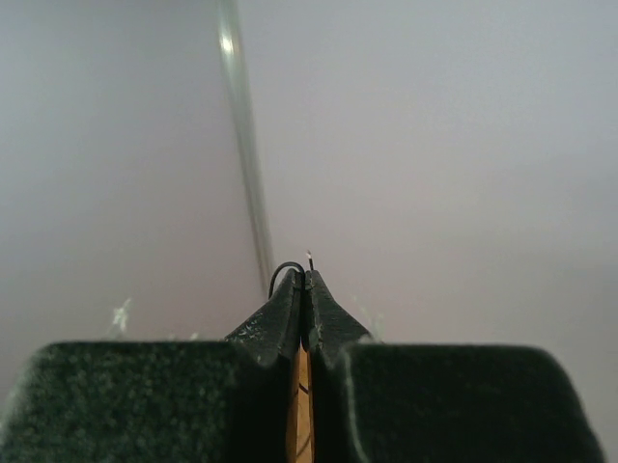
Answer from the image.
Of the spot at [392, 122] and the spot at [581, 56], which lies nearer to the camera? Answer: spot at [581, 56]
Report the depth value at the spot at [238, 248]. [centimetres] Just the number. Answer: 104.6
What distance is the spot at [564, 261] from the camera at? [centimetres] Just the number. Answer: 51.5
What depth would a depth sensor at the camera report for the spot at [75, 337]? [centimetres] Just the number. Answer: 81.1
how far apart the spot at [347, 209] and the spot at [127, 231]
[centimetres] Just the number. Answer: 49.0
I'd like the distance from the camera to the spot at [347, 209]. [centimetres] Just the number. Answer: 80.0
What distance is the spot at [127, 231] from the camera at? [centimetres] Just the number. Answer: 83.8
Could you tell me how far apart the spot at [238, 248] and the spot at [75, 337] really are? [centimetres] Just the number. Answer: 43.4
